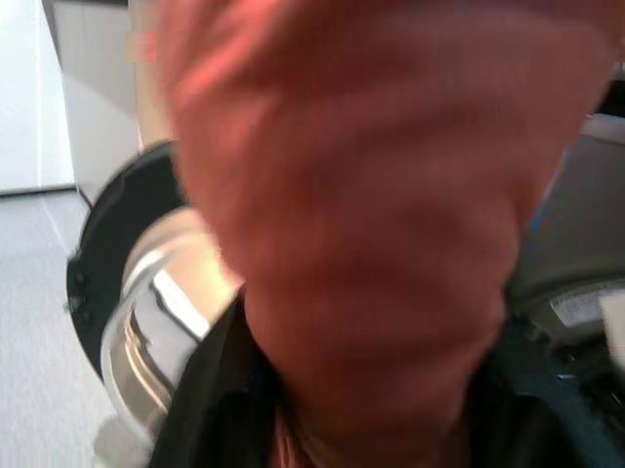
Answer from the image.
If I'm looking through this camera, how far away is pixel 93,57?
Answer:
Close to 39.2 inches.
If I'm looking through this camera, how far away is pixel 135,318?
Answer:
Close to 13.4 inches.
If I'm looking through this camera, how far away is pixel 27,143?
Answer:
Close to 53.5 inches.
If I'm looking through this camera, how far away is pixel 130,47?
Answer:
Close to 31.4 inches.
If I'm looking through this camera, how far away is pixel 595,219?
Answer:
Close to 10.8 inches.
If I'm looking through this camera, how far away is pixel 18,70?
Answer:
Close to 48.6 inches.
